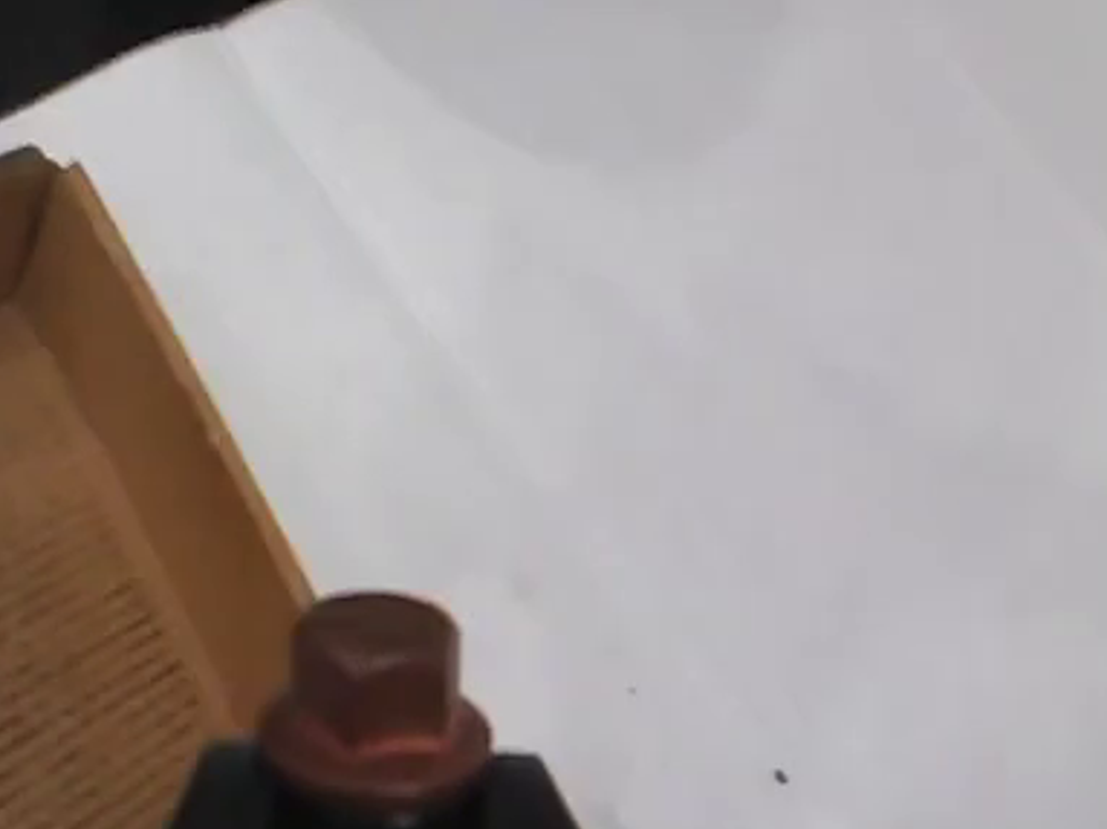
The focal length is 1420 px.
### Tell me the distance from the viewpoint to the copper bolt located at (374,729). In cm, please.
Roughly 10.2 centimetres.

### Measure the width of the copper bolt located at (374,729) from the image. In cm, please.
Close to 1.6 centimetres.

